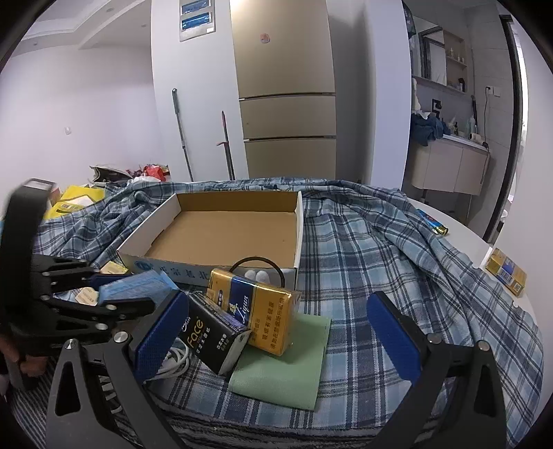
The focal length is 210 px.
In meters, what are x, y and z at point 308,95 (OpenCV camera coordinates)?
(0.171, -0.719, 0.953)

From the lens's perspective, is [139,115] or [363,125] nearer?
[363,125]

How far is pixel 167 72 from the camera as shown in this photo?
1278 mm

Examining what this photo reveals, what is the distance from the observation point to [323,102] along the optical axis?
96.6 cm

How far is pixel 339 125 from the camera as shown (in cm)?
144.6

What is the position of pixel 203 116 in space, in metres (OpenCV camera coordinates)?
(-0.607, -0.955, 1.514)

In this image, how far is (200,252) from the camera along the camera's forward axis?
0.291 meters

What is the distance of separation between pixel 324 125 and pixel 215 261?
1.040 metres

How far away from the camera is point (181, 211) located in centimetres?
39.5

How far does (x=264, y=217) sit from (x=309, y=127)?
907 mm

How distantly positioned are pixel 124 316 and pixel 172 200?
0.940 feet

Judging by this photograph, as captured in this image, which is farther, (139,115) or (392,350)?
(139,115)

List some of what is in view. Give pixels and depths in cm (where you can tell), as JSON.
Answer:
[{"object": "black tissue pack", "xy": [214, 337], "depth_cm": 14.8}, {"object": "white cable", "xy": [173, 359]}, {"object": "white table", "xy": [469, 239]}]

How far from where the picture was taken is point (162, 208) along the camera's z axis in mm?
336

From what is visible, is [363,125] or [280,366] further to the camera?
[363,125]

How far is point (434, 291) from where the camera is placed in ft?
0.637

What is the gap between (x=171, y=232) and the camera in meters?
0.338

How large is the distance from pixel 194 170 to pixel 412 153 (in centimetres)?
179.9
